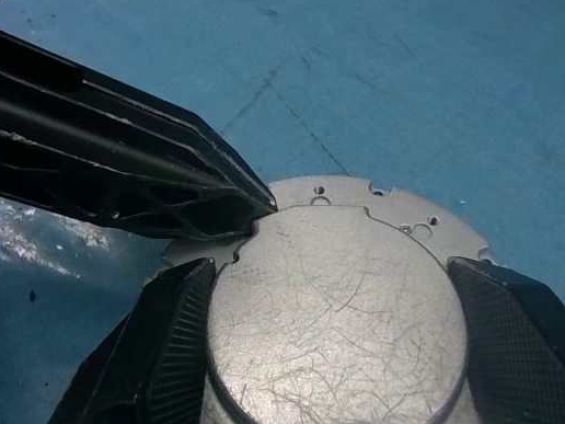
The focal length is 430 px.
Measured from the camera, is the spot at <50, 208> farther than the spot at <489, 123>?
nope

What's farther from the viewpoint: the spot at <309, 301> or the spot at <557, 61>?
spot at <557, 61>

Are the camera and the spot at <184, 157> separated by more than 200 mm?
nope

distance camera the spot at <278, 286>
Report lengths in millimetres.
94

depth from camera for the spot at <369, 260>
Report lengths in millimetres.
98

